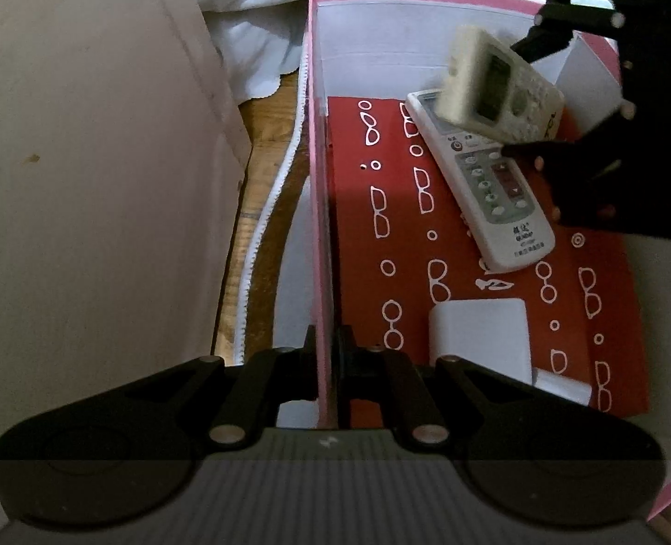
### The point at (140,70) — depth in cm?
9.3

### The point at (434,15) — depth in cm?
16.1

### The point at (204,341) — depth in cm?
19.1

